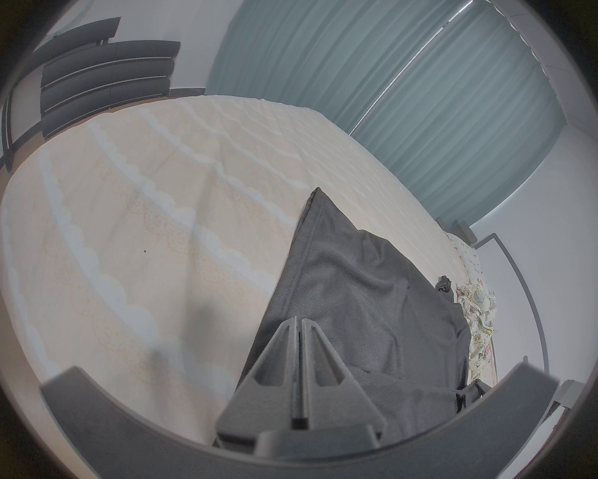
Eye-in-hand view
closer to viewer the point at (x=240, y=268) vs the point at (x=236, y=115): the point at (x=240, y=268)
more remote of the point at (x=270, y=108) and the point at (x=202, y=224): the point at (x=270, y=108)
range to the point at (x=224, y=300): 10.3 cm
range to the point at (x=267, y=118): 36.3 cm
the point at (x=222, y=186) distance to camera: 15.8 cm
